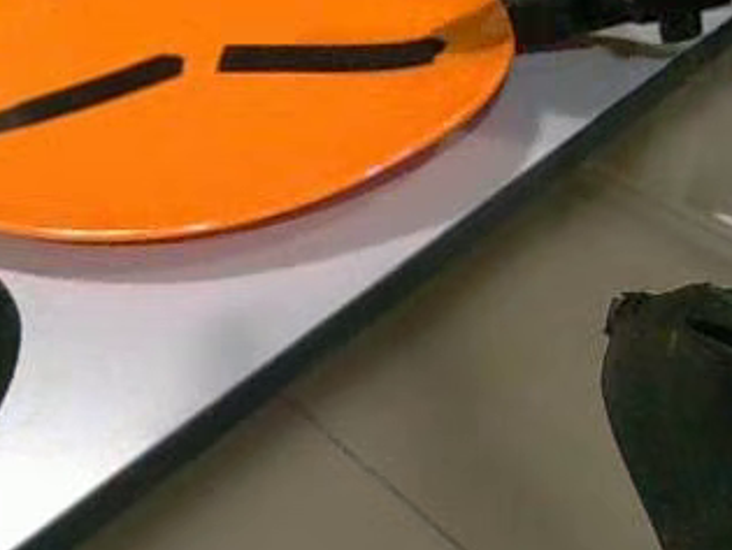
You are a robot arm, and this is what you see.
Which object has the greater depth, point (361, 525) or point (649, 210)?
point (649, 210)

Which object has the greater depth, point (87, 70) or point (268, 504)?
point (268, 504)

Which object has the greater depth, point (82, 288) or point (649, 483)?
point (82, 288)

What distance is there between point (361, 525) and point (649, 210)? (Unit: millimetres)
529

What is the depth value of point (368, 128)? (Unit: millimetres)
295

